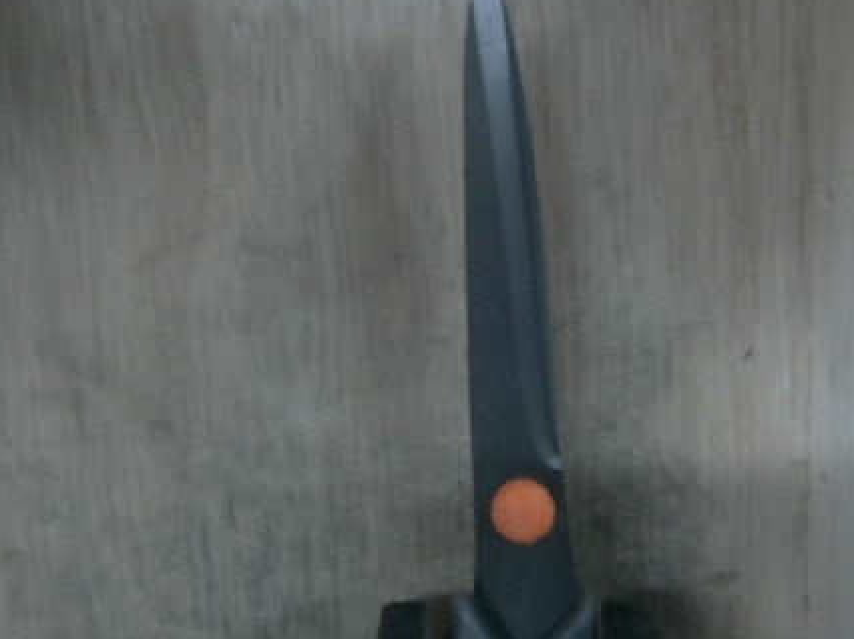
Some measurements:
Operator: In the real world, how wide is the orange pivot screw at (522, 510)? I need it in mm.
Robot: Around 10 millimeters
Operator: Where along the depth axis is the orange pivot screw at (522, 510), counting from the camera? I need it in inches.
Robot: Around 5.6 inches
